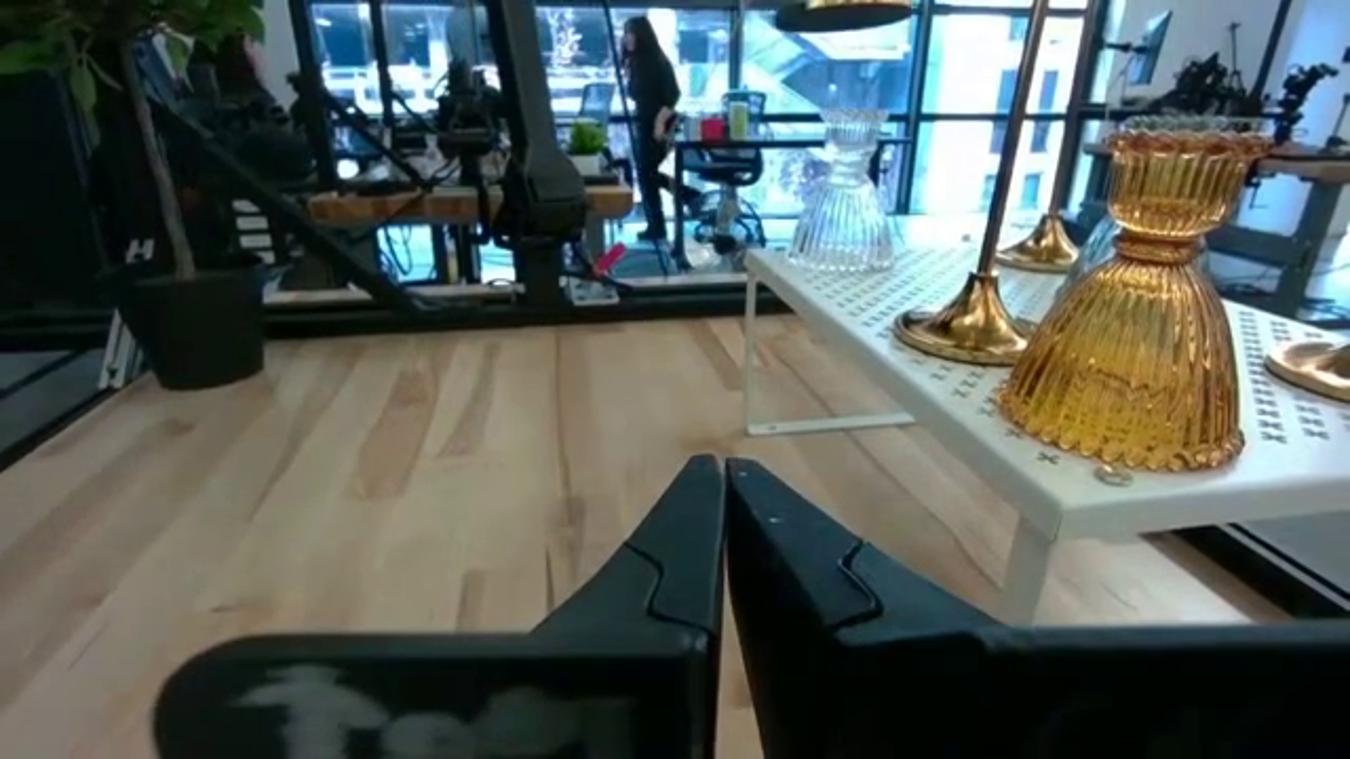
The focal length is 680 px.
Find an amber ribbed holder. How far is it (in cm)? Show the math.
Position in the image: (1123, 382)
Endpoints: (1117, 462), (1148, 119)
Span in pixels = √((1148 - 1117)² + (462 - 119)²) = 344 px
True span ≈ 9.8 cm
Depth = focal length × true span / span in pixels = 680 × 9.8 / 344 = 19.4 cm
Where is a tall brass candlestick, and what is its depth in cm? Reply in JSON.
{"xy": [973, 334], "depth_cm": 27.5}
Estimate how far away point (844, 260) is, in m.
0.41
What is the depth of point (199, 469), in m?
0.46
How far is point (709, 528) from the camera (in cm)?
7.8
